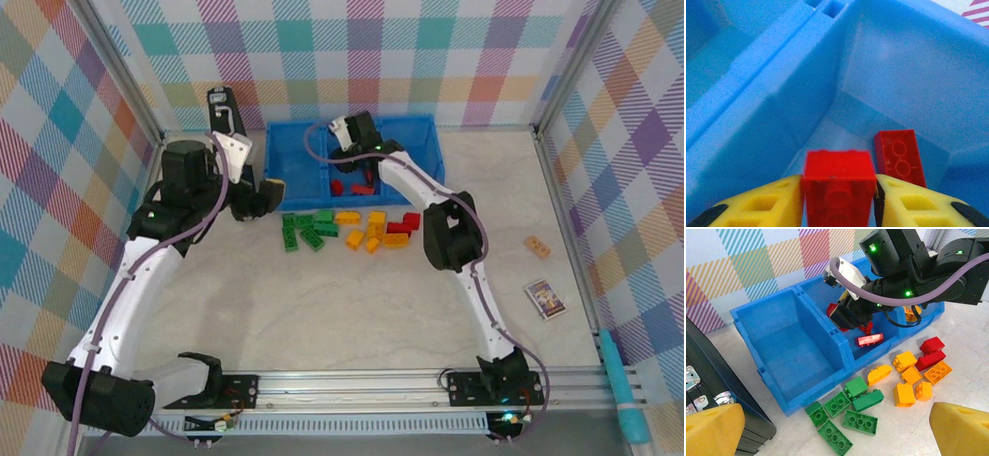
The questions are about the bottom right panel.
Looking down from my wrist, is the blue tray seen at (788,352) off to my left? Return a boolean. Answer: true
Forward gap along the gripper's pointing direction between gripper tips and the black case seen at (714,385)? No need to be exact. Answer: About 9cm.
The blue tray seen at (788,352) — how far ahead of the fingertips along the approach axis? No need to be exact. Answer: 34cm in the pointing direction.
